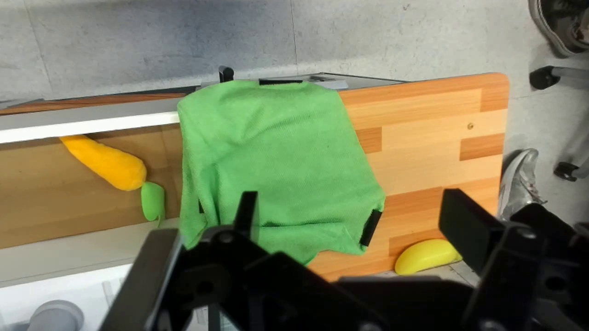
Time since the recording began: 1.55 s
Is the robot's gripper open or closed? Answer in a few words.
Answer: It is open.
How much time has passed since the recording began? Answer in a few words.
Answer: 1.55 seconds
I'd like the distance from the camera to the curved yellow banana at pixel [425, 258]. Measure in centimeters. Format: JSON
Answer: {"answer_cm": 46.4}
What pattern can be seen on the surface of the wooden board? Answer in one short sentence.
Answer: It has a patchwork of strips in lighter and darker wood tones.
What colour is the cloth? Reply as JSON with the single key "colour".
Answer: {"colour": "green"}
